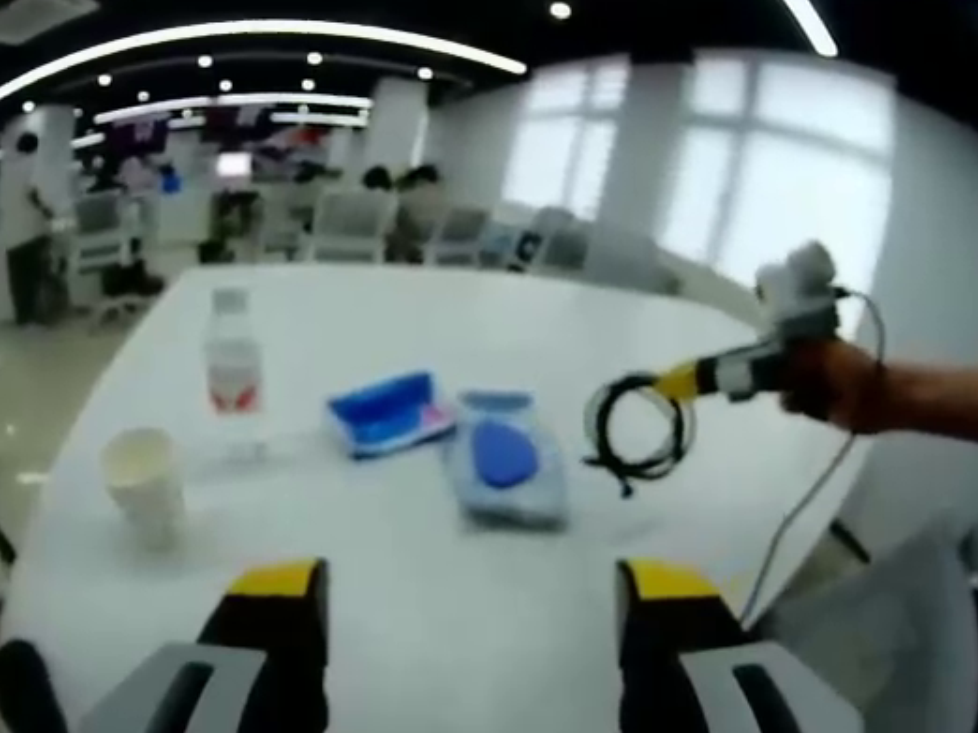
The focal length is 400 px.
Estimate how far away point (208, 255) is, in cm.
297.1
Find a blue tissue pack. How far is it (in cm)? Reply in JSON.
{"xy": [388, 417], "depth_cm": 44.2}
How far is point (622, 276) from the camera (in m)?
1.656
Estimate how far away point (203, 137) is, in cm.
199.1
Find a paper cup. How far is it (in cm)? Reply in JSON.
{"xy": [139, 458], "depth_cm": 22.7}
